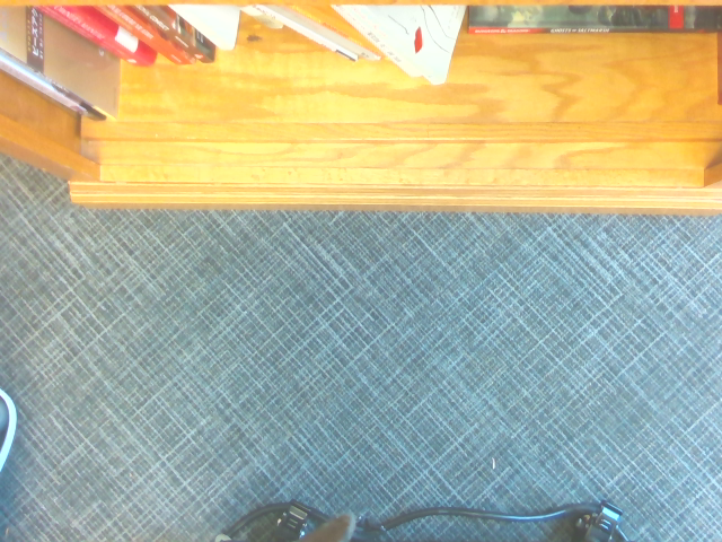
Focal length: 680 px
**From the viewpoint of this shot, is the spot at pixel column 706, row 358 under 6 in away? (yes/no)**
No

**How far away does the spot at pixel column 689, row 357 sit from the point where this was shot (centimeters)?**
37.7 cm

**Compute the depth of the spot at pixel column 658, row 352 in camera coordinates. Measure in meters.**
0.378 m

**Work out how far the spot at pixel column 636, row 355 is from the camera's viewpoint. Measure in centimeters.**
37.8 cm

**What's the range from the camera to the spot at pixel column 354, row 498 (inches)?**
15.0 in

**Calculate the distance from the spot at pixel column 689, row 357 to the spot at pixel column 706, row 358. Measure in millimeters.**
9 mm

